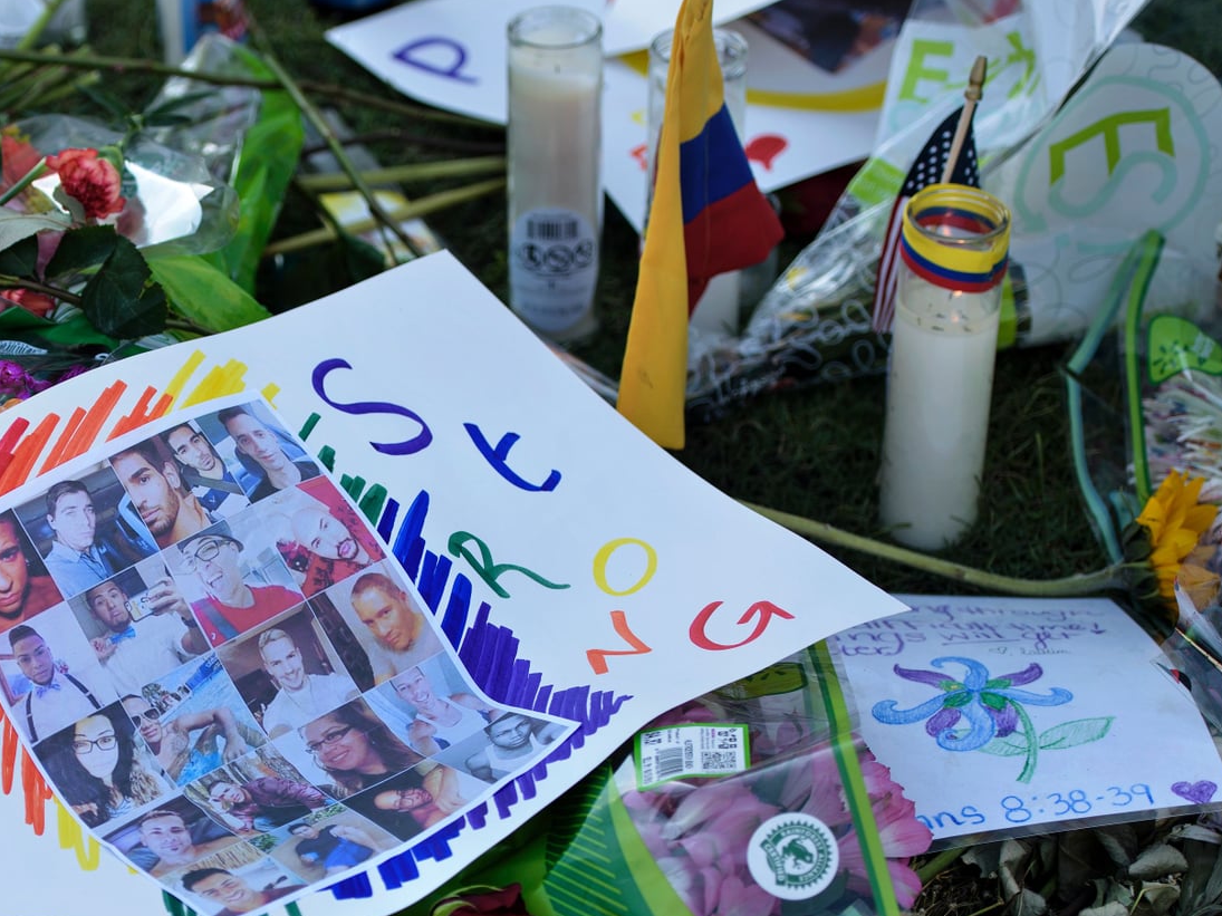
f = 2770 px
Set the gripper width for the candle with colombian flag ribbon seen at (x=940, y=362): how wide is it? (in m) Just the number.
0.064
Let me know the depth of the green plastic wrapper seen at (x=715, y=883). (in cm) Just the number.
135.1
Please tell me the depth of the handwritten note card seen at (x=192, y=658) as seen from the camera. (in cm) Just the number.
146.9
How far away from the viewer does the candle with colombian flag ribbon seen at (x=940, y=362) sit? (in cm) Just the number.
167.9
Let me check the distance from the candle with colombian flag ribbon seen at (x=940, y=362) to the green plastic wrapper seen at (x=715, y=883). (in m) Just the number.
0.482
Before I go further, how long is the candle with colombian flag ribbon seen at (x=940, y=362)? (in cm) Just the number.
21.8
